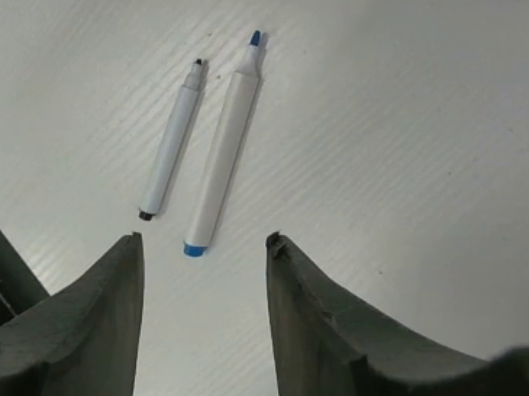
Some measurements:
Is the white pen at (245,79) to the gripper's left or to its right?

Right.

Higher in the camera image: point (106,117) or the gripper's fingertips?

Point (106,117).

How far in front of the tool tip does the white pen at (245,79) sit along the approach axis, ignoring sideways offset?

0.117 m.

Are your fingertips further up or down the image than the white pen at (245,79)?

Down.

